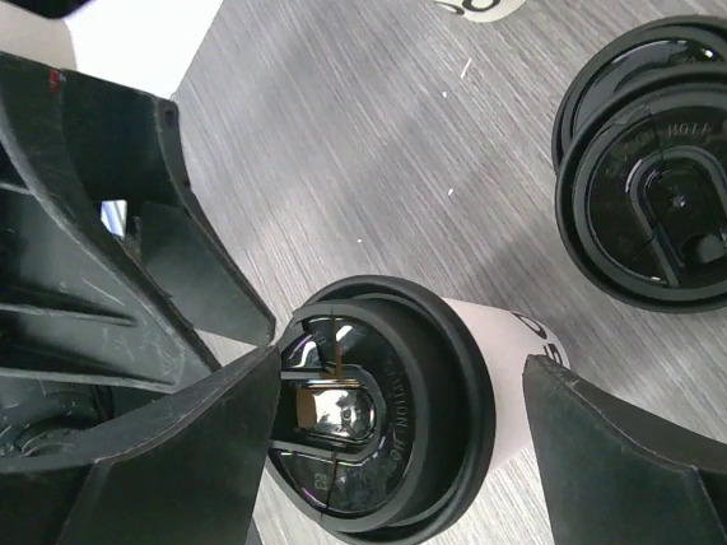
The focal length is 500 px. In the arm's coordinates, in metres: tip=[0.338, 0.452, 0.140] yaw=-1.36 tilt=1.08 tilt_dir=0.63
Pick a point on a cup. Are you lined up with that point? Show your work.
Cup: pixel (402, 406)
Spot straight below the gripper: (399, 365)
Offset right in the image ≈ 0.003 m
Offset up in the image ≈ -0.012 m
Image right, in the arm's axes = (cos(yaw), sin(yaw)) = (cos(-1.36), sin(-1.36)) = (0.209, -0.978)
Image up, in the arm's axes = (-sin(yaw), cos(yaw)) = (0.978, 0.209)
Move = offset right × image right + offset up × image up = 0.003 × (0.209, -0.978) + (-0.012) × (0.978, 0.209) = (-0.011, -0.005) m
Target = tip + move = (0.338, 0.452) + (-0.011, -0.005) = (0.327, 0.447) m
Length of the move = √((-0.011)² + (-0.005)²) = 0.012 m
Lined up (within 0.02 m)? 0.012 < 0.02, so yes
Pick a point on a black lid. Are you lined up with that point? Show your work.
Black lid: pixel (685, 203)
Spot straight below the gripper: (399, 365)
Offset right in the image ≈ 0.067 m
Offset up in the image ≈ 0.056 m
Image right, in the arm's axes = (cos(yaw), sin(yaw)) = (cos(-1.36), sin(-1.36)) = (0.209, -0.978)
Image up, in the arm's axes = (-sin(yaw), cos(yaw)) = (0.978, 0.209)
Move = offset right × image right + offset up × image up = 0.067 × (0.209, -0.978) + 0.056 × (0.978, 0.209) = (0.069, -0.054) m
Target = tip + move = (0.338, 0.452) + (0.069, -0.054) = (0.407, 0.398) m
Length of the move = √(0.069² + (-0.054)²) = 0.088 m
Lined up (within 0.02 m)? 0.088 ≥ 0.02, so no
